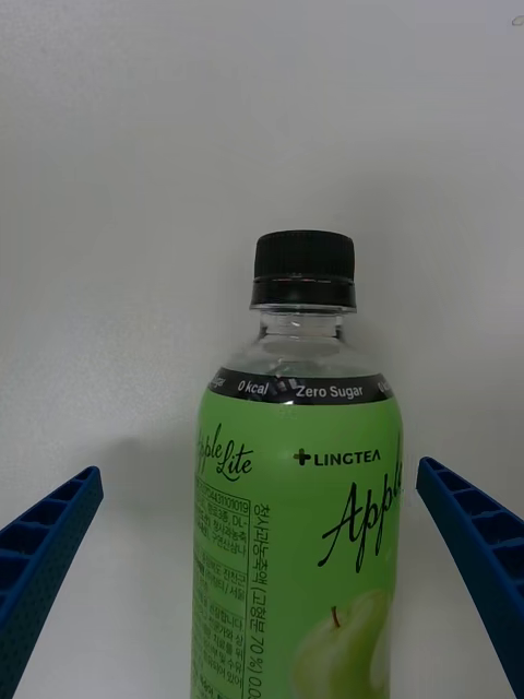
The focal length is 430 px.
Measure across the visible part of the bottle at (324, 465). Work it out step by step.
True span ≈ 5.8 cm
Opposite edges: (196, 463), (402, 467)
Span in pixels = sqrt((402 - 196)^2 + (467 - 463)^2) = 206 px
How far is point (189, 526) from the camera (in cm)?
16.6
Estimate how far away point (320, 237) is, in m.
0.119
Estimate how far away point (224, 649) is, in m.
0.113
